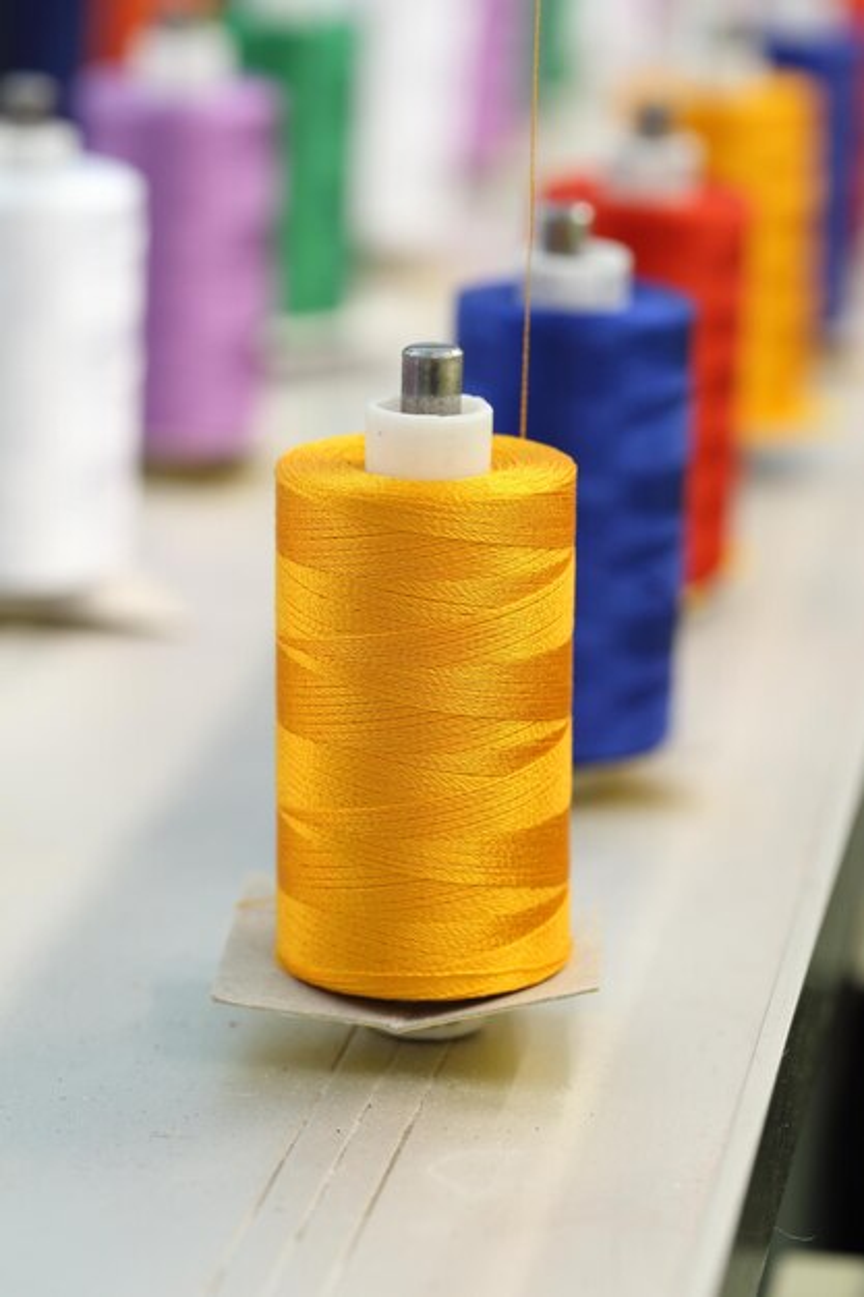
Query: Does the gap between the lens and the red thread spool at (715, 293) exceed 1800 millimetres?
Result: no
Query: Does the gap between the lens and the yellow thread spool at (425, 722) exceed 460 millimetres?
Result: yes
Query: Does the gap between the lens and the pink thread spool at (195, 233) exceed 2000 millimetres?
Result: no
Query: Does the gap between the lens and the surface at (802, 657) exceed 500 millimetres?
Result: yes
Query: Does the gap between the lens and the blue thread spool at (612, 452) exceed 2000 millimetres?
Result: no
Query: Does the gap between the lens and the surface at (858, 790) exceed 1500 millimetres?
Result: no
